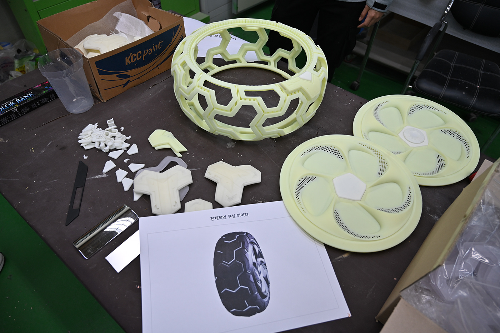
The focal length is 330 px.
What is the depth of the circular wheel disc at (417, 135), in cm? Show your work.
Opposite edges: (371, 100), (469, 174)
Actual size ≈ 38.3 cm
Size in the image = √((469 - 371)² + (174 - 100)²) = 123 px
Depth = focal length · actual size / size in the image = 330 · 38.3 / 123 = 102.8 cm
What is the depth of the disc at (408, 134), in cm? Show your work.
Opposite edges: (371, 99), (469, 174)
Actual size ≈ 38.4 cm
Size in the image = √((469 - 371)² + (174 - 99)²) = 123 px
Depth = focal length · actual size / size in the image = 330 · 38.4 / 123 = 103.0 cm
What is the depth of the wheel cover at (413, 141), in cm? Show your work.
Opposite edges: (370, 100), (469, 175)
Actual size ≈ 38.4 cm
Size in the image = √((469 - 370)² + (175 - 100)²) = 124 px
Depth = focal length · actual size / size in the image = 330 · 38.4 / 124 = 102.2 cm
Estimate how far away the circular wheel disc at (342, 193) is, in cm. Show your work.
Opposite edges: (281, 193), (421, 194)
Actual size ≈ 37.6 cm
Size in the image = √((421 - 281)² + (194 - 193)²) = 140 px
Depth = focal length · actual size / size in the image = 330 · 37.6 / 140 = 88.6 cm
